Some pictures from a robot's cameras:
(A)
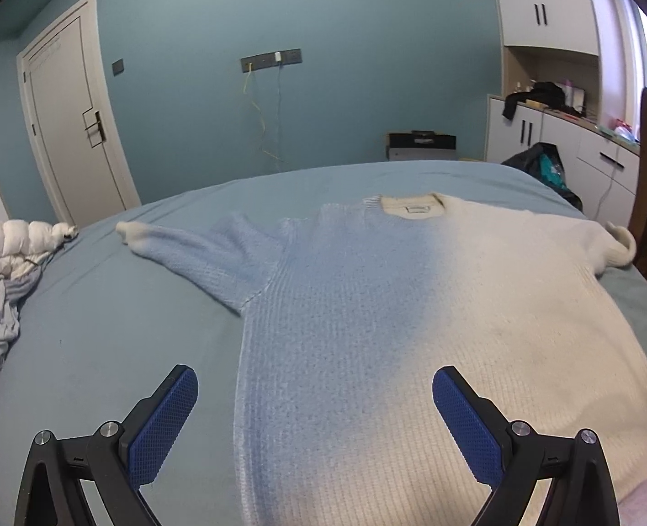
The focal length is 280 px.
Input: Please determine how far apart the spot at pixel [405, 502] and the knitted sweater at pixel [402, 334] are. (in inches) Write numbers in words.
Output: Seven inches
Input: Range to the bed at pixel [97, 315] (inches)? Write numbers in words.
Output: Fourteen inches
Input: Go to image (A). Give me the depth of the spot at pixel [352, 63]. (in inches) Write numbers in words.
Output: Forty-eight inches
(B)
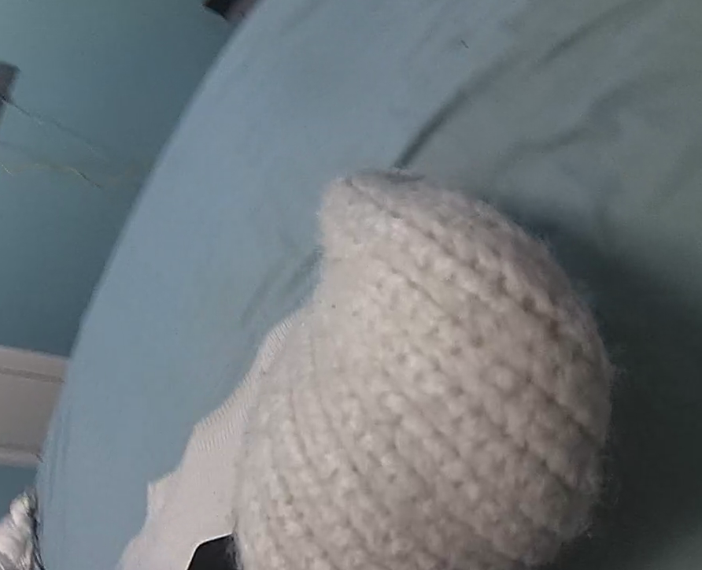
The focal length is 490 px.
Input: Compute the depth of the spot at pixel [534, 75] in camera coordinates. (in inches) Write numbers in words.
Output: Twelve inches
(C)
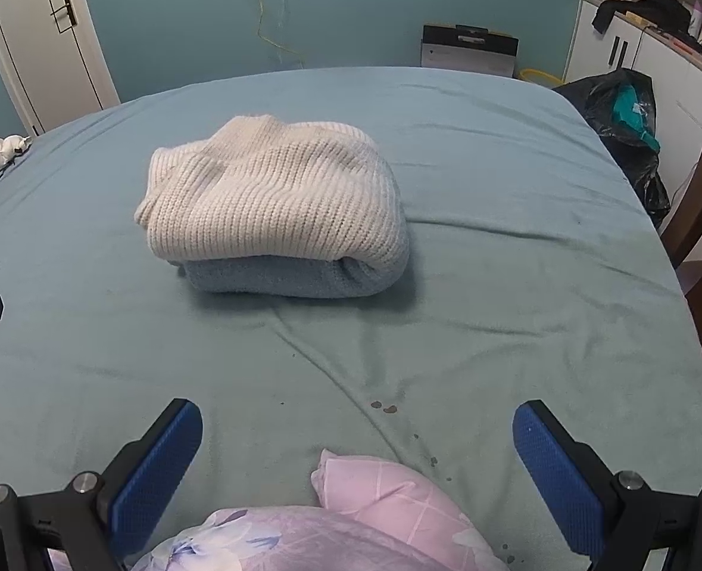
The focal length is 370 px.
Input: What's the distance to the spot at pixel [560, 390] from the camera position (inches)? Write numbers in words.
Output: Eleven inches
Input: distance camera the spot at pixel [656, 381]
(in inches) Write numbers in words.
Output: Eleven inches
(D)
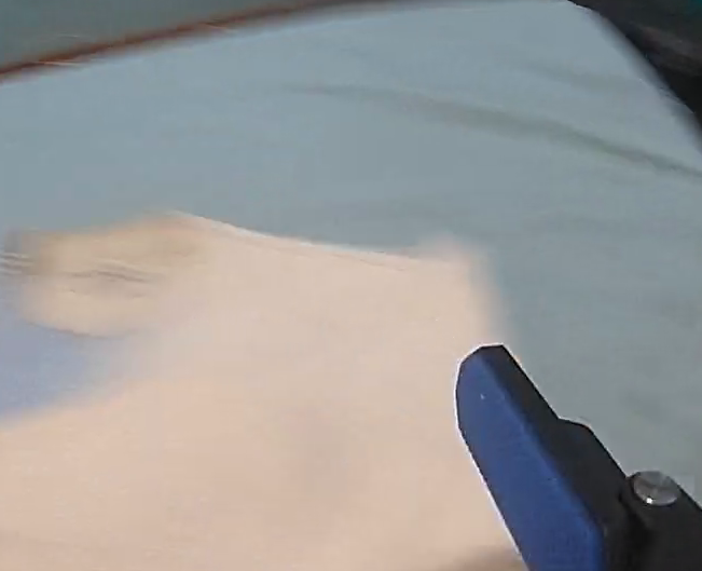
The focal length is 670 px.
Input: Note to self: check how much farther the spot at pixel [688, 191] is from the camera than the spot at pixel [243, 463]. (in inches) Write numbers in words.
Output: Five inches
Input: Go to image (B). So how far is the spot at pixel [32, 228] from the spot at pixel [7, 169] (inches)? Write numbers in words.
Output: Ten inches
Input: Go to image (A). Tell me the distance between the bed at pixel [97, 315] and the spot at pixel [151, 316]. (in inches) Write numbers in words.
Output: Five inches
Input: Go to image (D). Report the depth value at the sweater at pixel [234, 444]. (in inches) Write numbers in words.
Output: Fourteen inches
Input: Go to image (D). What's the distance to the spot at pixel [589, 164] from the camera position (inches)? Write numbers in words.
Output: Nineteen inches
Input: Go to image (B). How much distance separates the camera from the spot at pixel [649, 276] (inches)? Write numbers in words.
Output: Nine inches
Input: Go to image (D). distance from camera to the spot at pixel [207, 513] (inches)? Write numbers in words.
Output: Thirteen inches
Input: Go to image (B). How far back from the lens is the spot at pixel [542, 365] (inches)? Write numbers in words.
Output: Three inches
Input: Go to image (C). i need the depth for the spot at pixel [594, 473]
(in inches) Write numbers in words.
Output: Three inches
